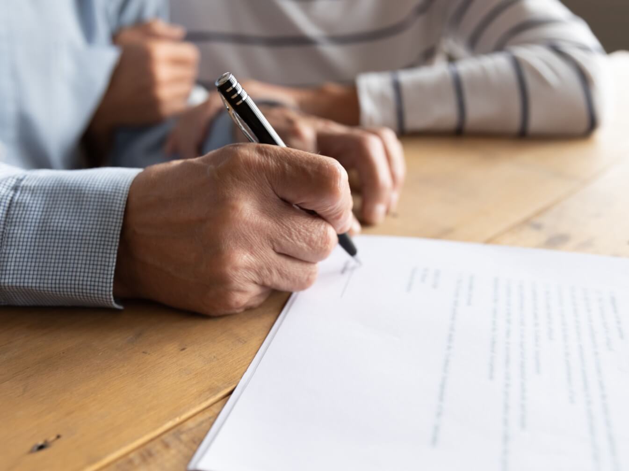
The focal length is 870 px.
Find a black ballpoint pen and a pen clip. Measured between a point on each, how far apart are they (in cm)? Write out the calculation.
Black ballpoint pen: at (259, 129), depth ≈ 47.9 cm
Pen clip: at (239, 121), depth ≈ 48.0 cm
Offset in the image plane ≈ 1.2 cm
Depth offset = 48.0 - 47.9 = 0.1 cm
Straight-line distance = √(offset in the image plane² + depth offset²) = √(1.2² + 0.1²) = 1.2 cm
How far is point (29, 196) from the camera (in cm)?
49.5
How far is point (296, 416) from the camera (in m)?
0.40
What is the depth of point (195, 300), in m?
0.47
